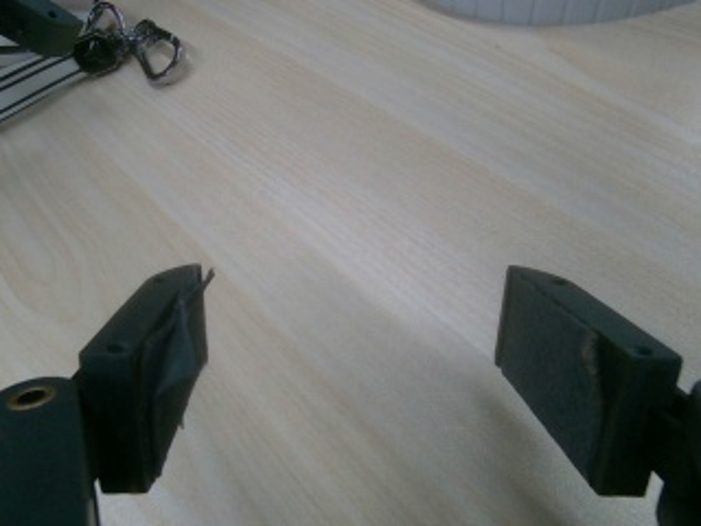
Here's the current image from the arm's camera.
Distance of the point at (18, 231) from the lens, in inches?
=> 7
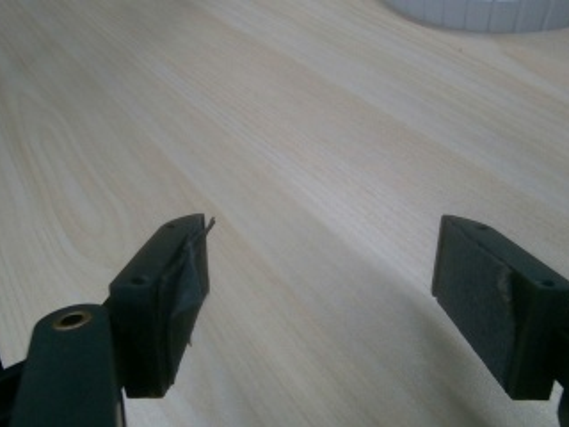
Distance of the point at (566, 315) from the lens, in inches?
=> 3
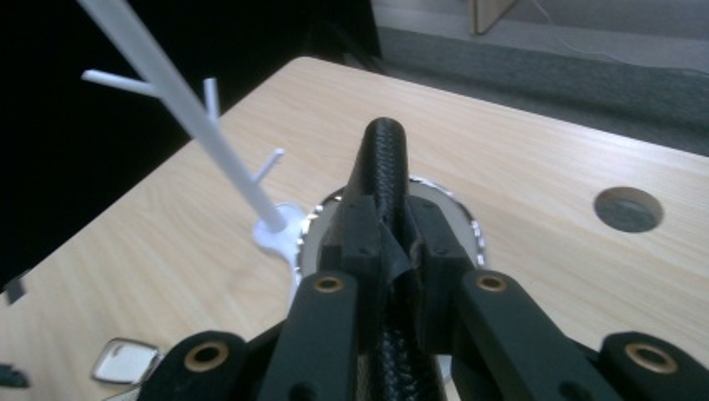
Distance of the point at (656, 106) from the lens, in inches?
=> 48
